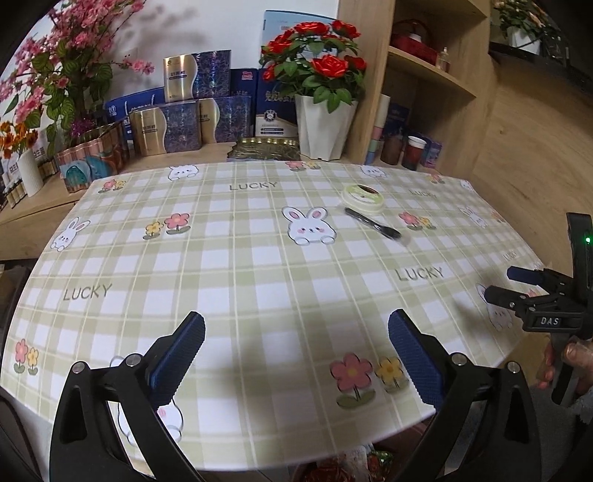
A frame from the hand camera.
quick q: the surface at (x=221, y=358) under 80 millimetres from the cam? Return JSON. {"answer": false}
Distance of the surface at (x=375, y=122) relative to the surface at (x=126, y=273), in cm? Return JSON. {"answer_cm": 69.2}
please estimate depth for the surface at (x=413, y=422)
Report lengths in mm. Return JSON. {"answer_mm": 145}
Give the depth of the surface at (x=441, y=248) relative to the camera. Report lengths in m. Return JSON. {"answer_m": 0.343}
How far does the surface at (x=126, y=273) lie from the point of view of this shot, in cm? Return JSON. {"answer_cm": 23.6}
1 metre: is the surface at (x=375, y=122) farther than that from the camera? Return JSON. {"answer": false}
